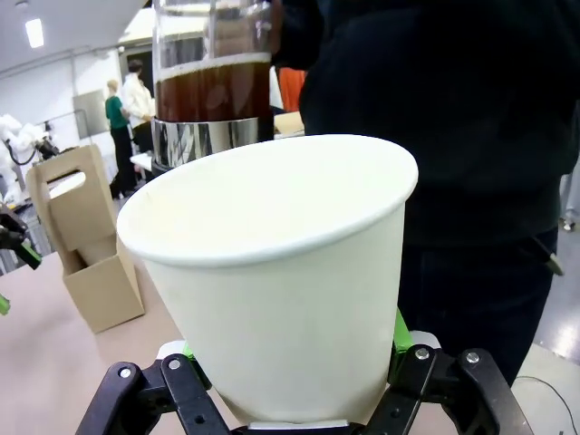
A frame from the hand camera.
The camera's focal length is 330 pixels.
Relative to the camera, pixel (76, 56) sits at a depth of 4.54m.
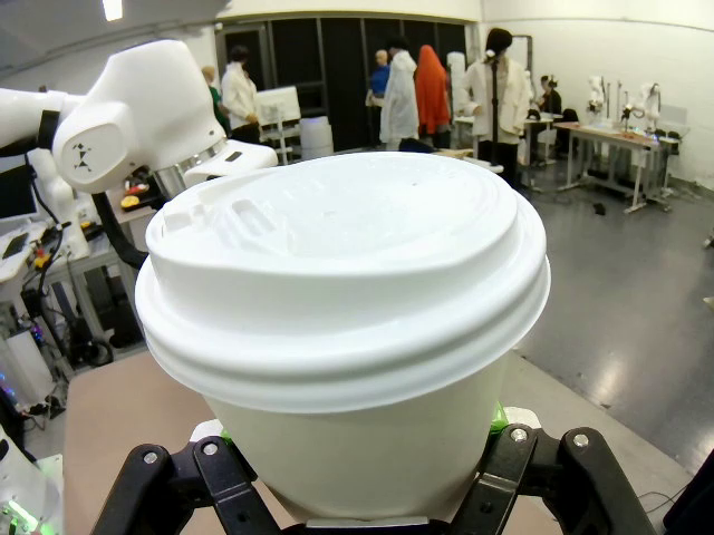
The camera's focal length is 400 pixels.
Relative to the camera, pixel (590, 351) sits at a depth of 1.93m.
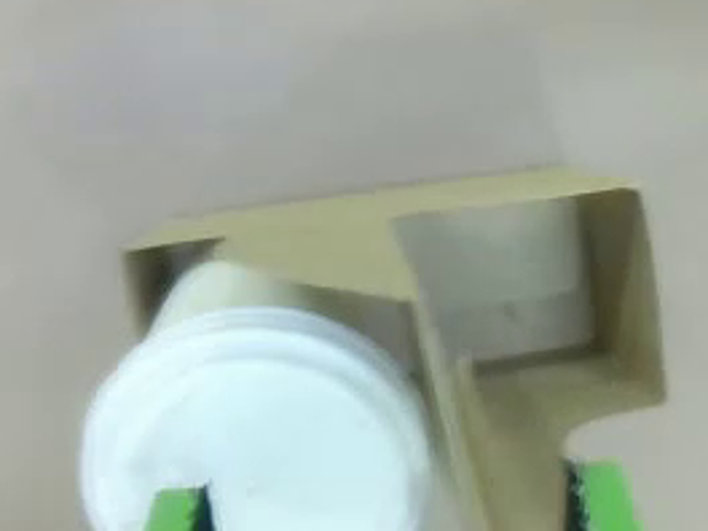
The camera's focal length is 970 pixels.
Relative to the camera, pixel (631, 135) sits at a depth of 0.41m.
